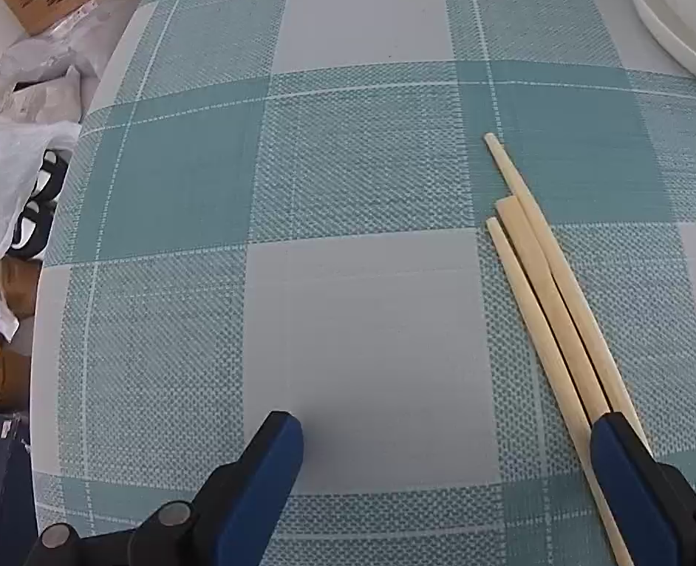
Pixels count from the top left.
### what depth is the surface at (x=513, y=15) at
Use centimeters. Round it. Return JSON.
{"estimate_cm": 16}

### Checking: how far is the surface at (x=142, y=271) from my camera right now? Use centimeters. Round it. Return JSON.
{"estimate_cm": 14}

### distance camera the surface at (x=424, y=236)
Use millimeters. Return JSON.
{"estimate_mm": 133}

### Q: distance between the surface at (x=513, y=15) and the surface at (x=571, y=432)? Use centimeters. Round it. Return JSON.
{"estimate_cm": 16}

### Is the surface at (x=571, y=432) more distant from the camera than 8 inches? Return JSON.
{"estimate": false}

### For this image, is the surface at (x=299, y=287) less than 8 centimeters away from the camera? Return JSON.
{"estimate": false}

